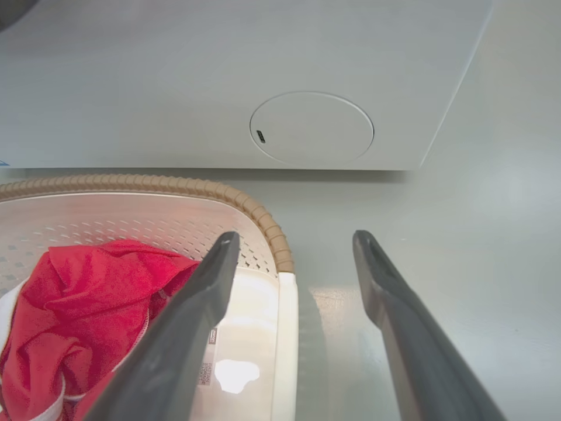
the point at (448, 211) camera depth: 0.28 meters
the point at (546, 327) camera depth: 0.23 meters
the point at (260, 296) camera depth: 0.24 meters
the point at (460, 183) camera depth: 0.29 meters
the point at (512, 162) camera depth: 0.31 meters
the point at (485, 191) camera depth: 0.29 meters
